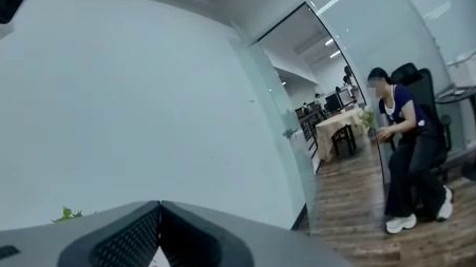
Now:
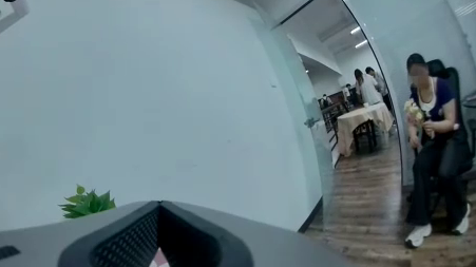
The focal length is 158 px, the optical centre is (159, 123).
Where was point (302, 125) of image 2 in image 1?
[281, 136]
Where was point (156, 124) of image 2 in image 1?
[140, 143]
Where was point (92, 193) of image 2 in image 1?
[78, 215]
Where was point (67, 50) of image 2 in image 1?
[51, 70]
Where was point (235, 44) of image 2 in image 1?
[215, 63]
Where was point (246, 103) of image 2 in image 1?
[226, 119]
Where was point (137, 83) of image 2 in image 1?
[121, 104]
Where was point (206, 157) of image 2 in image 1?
[190, 174]
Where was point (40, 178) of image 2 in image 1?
[26, 201]
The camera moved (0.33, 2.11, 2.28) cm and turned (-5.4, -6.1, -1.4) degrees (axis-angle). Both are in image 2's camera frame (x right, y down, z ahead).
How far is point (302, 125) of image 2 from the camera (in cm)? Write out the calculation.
Same point in image 1: (281, 136)
Lens distortion: too large to triangulate
Depth ≈ 124.6 cm
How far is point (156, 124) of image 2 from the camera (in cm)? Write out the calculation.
Same point in image 1: (140, 143)
Lens distortion: small
Without the rotation = (140, 143) rotated by (5.4, 6.1, 1.4) degrees = (157, 128)
Shift in y = 128 - 124 = 4 px, too small to triangulate
Depth ≈ 73.3 cm
